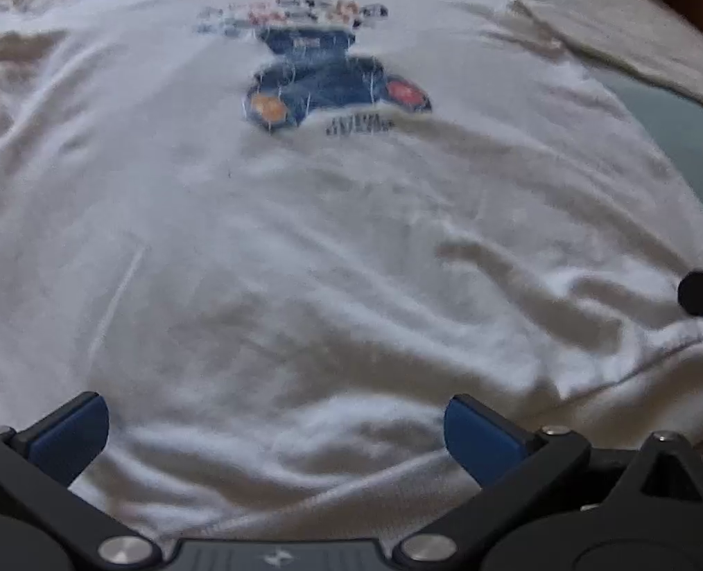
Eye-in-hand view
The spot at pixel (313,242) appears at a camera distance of 21 cm.
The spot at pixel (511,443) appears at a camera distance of 11 cm.
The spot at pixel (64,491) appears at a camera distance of 7 cm.
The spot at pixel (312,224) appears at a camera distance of 22 cm.
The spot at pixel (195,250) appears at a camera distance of 20 cm.
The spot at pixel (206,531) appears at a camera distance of 14 cm.
